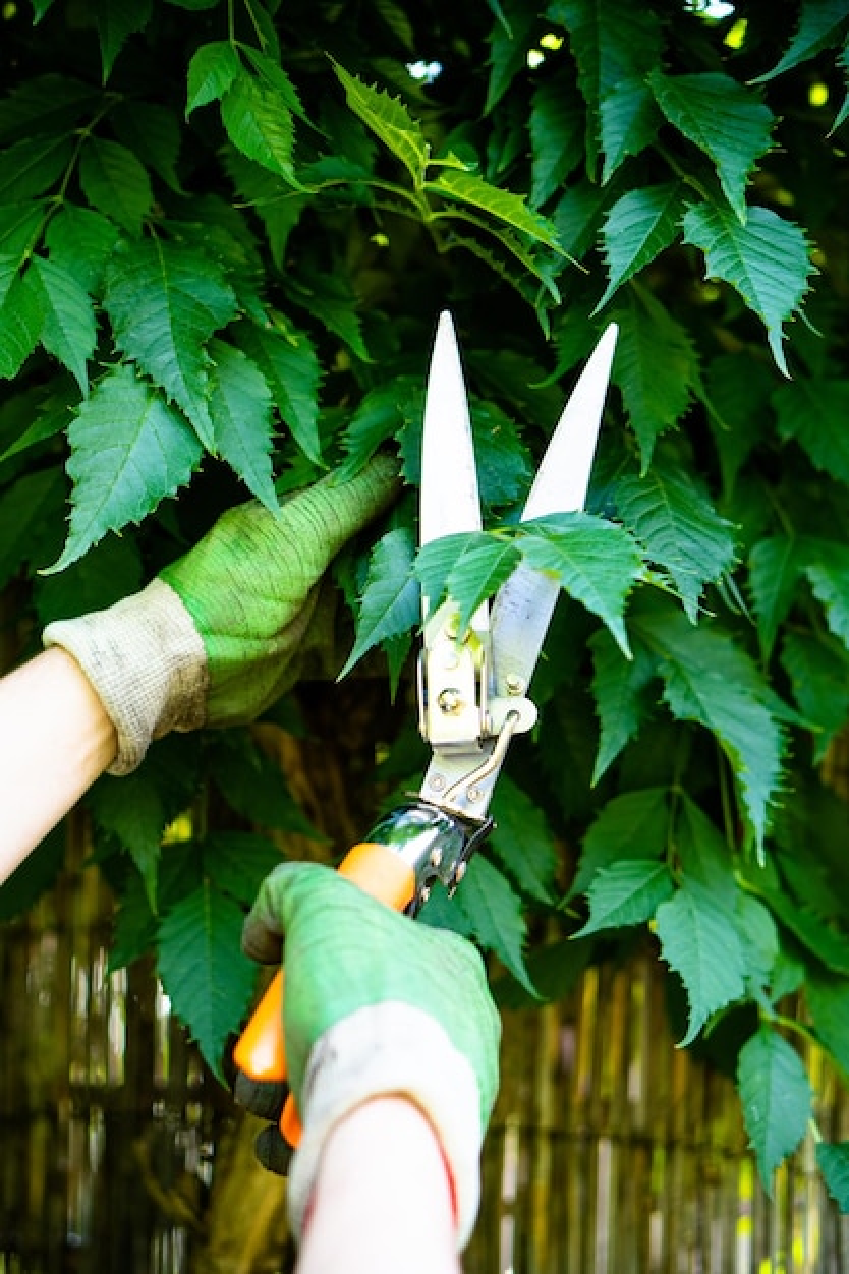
Going straight from the green leaf near (721, 705) to the green gardening glove near (377, 1022) covers thirty-two centimetres.
The physical width of the green leaf near (721, 705) comes out to four centimetres.
The physical length of the metal blade near (542, 499) comes to roughly fifteen centimetres.
The width of the glove cuff near (400, 1073) is eight centimetres.
In the real world, the longest dimension of the pruning shears near (461, 672) is about thirty-four centimetres.
